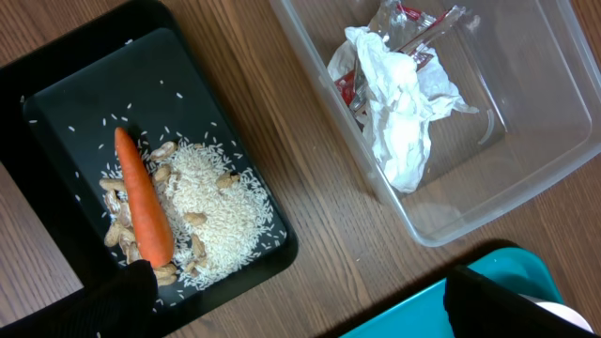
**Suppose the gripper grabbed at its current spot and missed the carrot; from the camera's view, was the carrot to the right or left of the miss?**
left

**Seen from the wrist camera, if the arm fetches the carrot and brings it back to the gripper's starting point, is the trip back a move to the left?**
no

